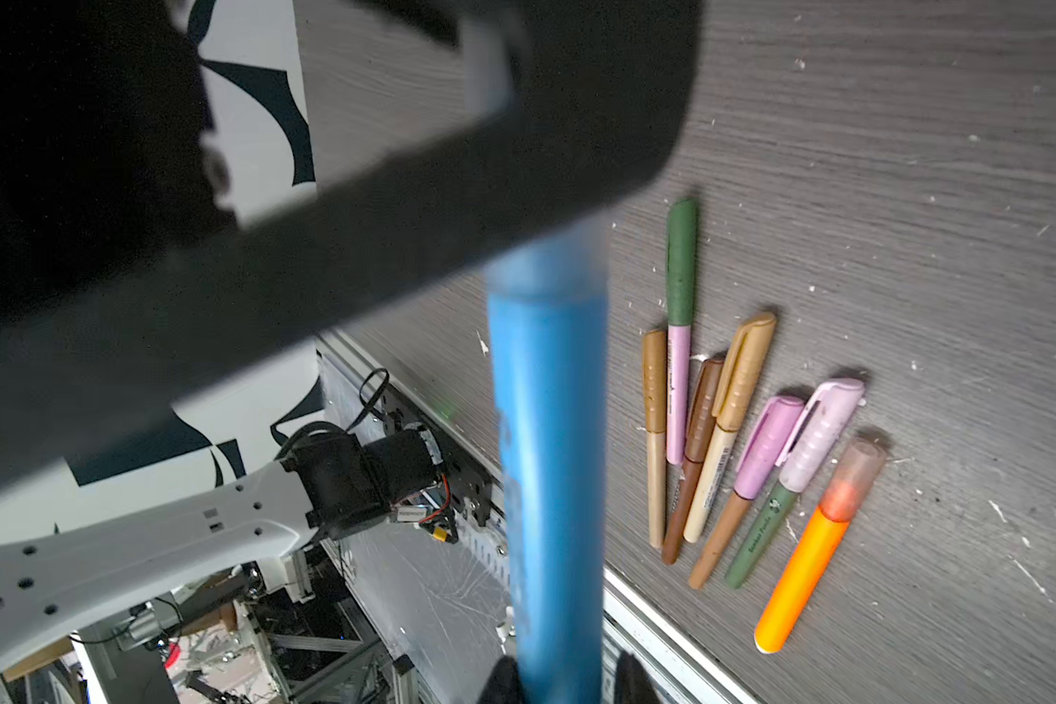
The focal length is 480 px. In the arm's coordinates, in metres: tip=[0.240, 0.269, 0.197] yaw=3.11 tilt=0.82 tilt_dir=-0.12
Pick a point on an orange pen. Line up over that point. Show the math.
Orange pen: at (864, 457)
Where the gripper would land: (867, 411)
Gap right in the picture ≈ 0.006 m
Gap up in the picture ≈ -0.016 m
Picture right, in the arm's axes = (cos(yaw), sin(yaw)) = (cos(3.11), sin(3.11)) = (-1.000, 0.032)
Picture up, in the arm's axes = (-sin(yaw), cos(yaw)) = (-0.032, -1.000)
Move = gap right × picture right + gap up × picture up = 0.006 × (-1.000, 0.032) + (-0.016) × (-0.032, -1.000) = (-0.005, 0.016) m
Goal = tip + move = (0.240, 0.269) + (-0.005, 0.016) = (0.235, 0.285) m
Distance to move = √((-0.005)² + 0.016²) = 0.017 m
Lined up to begin with (within 0.02 m)? 0.017 < 0.02, so yes
